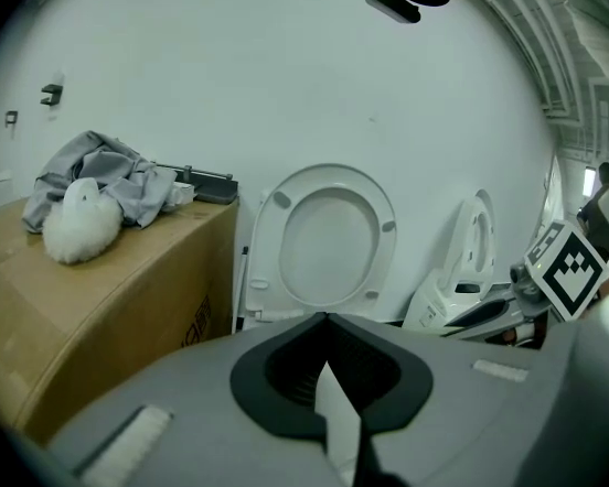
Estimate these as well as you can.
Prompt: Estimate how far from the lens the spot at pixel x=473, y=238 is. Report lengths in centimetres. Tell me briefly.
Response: Maybe 54.2 centimeters.

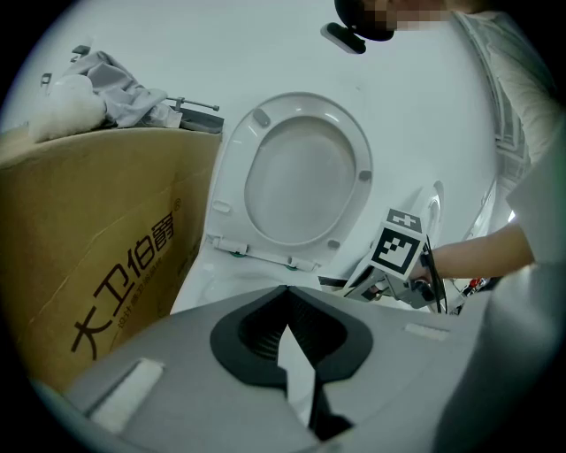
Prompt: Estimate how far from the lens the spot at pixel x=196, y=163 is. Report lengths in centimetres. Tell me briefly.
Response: Maybe 30.9 centimeters.

